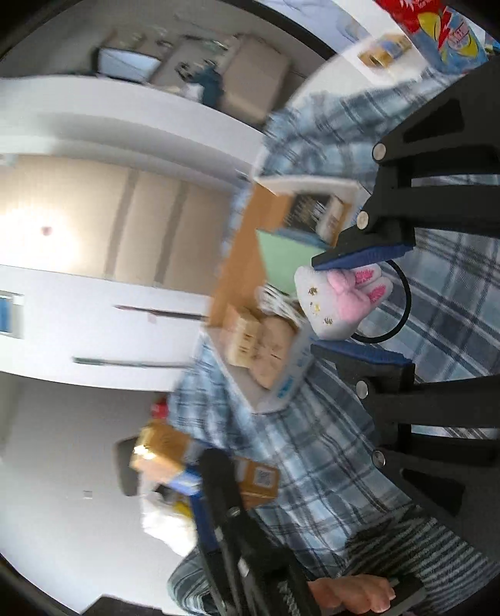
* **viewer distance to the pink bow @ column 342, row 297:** 0.1 m
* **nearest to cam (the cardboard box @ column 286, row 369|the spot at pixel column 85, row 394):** The cardboard box @ column 286, row 369
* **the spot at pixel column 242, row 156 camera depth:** 1.1 m
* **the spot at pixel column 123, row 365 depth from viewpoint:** 1.5 m
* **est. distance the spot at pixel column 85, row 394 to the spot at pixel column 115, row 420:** 0.6 m
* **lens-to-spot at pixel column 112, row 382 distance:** 1.5 m
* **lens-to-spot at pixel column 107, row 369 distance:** 1.5 m
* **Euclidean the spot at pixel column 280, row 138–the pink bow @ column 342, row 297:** 0.3 m
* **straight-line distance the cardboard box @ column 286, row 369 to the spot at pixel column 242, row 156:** 1.3 m
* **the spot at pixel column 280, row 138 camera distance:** 0.3 m
